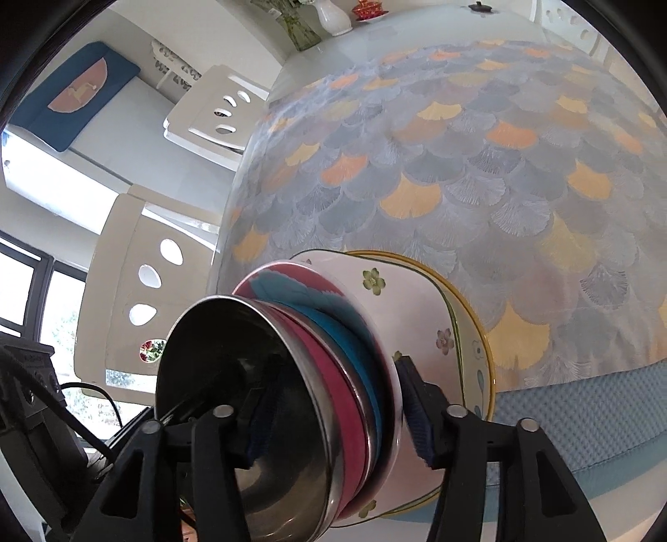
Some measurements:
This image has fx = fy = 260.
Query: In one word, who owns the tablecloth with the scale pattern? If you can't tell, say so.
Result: Unknown
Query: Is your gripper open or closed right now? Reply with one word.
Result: Open
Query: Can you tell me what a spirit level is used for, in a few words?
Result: Checking that a surface is level
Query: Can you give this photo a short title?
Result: Stacked dishes on a dining table
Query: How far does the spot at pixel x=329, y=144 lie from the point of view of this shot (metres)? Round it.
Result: roughly 0.29 m
